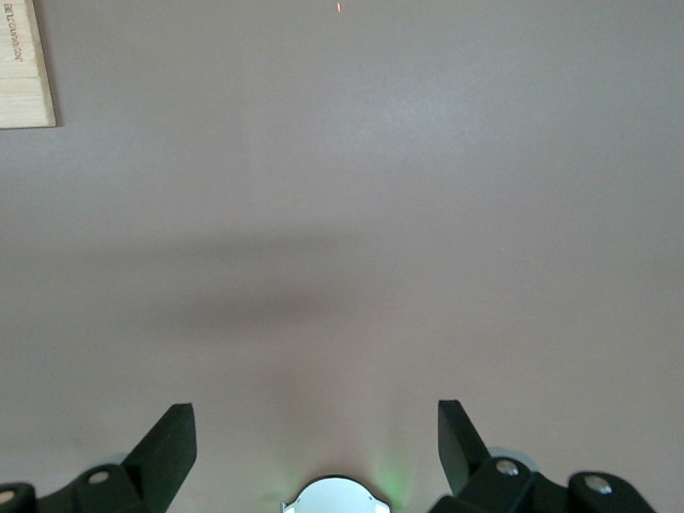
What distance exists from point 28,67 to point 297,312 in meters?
0.509

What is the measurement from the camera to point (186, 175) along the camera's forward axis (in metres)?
0.605

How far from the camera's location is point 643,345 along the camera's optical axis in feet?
2.130

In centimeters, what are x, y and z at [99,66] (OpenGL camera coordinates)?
(-34.3, 26.8, -57.4)

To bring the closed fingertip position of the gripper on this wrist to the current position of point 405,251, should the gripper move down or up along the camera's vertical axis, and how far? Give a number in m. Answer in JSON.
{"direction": "up", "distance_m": 0.070}

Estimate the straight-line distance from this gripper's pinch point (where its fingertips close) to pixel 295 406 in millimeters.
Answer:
560

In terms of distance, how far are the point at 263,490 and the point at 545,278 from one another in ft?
1.960

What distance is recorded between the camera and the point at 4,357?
0.679m

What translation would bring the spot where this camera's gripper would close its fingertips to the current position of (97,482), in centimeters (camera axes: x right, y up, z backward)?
(-5.0, 0.4, 6.2)

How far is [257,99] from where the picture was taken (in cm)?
57.9

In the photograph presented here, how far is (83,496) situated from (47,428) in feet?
2.613

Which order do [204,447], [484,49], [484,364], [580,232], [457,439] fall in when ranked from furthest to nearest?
[204,447]
[484,364]
[580,232]
[484,49]
[457,439]

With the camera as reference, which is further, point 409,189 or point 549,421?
point 549,421

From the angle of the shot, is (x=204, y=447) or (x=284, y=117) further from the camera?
(x=204, y=447)

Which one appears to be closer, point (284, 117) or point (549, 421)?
point (284, 117)

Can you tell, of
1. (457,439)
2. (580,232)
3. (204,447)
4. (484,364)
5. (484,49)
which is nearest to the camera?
(457,439)

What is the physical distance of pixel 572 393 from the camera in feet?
2.200

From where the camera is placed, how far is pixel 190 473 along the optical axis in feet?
2.368

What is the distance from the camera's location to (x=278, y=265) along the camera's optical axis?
63.2 centimetres

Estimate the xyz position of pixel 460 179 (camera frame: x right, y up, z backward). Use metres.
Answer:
(0.167, 0.115, -0.598)

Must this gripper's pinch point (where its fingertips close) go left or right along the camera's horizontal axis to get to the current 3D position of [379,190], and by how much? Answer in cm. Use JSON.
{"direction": "right", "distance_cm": 6.2}

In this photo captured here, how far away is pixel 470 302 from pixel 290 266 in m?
0.284

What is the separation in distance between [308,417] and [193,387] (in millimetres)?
196

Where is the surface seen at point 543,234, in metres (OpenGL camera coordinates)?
(0.296, 0.035, -0.613)

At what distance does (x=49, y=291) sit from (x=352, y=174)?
1.680ft

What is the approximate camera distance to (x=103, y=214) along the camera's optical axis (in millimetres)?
621

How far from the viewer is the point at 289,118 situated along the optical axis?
1.914ft
